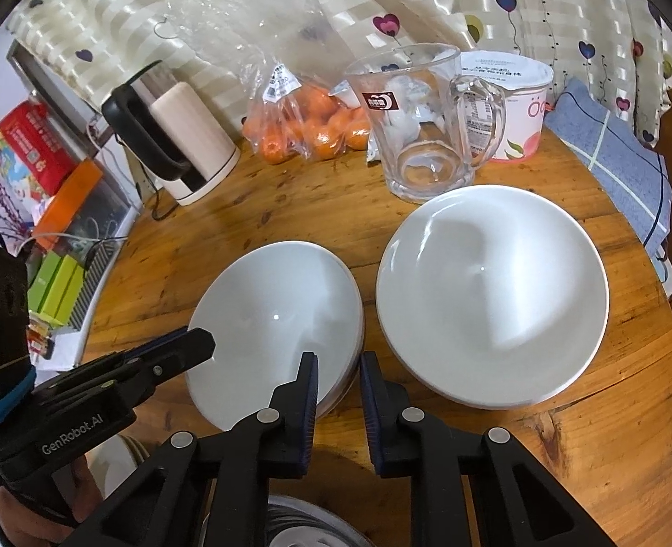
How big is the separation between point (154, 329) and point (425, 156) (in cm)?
33.3

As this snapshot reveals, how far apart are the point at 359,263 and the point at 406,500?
0.553ft

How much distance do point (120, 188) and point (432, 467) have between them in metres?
0.894

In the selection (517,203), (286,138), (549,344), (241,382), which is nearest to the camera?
(549,344)

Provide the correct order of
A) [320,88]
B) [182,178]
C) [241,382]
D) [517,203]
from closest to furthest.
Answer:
[517,203] → [241,382] → [320,88] → [182,178]

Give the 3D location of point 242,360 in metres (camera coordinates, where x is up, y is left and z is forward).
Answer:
(-0.055, 0.060, 0.167)

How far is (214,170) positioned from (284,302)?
33.0 centimetres

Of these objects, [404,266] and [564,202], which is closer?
[404,266]

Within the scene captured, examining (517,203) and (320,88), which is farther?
(320,88)

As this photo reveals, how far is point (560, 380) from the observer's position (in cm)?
7.5

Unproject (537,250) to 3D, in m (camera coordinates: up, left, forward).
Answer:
(0.013, -0.105, 0.120)

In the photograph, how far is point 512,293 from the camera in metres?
0.133

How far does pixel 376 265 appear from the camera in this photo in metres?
0.208

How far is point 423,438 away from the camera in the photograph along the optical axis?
0.213ft

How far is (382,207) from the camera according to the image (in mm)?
240

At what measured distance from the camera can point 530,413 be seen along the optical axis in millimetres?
114

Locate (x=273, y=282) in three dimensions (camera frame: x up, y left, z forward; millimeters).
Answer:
(-6, 39, 175)

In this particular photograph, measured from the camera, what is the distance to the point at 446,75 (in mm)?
131

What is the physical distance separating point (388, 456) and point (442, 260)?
4.00 inches

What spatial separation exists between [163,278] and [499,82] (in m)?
0.425

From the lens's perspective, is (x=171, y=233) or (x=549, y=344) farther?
(x=171, y=233)

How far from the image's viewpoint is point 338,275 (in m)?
0.147

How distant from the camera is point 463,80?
0.132m
